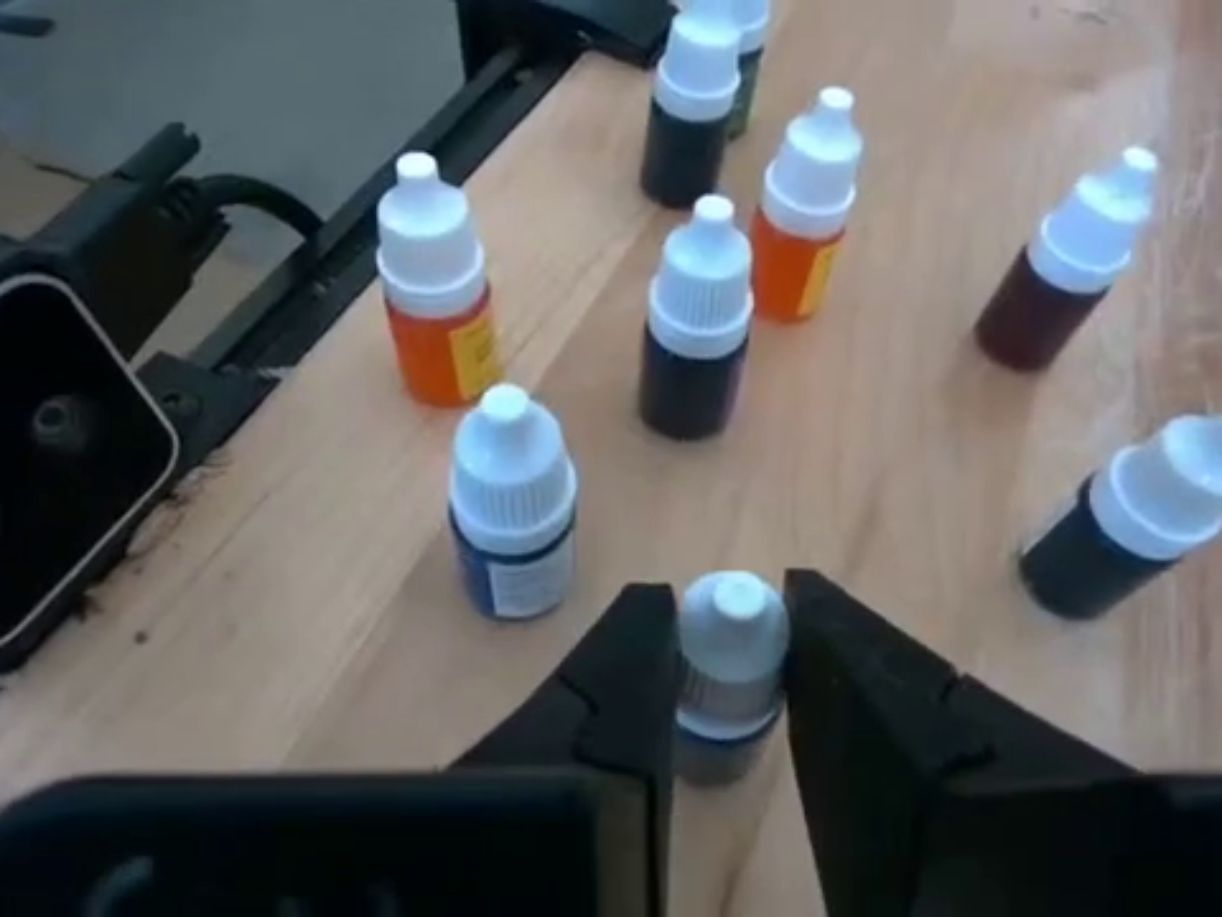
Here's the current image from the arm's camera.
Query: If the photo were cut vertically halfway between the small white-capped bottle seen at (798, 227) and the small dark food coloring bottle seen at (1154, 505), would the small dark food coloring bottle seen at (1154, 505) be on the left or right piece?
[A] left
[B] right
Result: [B] right
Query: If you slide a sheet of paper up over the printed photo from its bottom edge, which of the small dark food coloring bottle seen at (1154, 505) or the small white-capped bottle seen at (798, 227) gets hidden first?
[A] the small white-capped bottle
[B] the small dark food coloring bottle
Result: [B] the small dark food coloring bottle
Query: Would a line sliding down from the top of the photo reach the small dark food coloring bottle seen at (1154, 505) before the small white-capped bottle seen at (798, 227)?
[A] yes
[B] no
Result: [B] no
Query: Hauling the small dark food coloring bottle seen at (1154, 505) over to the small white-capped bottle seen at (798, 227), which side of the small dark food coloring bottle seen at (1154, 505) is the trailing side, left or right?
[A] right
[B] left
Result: [A] right
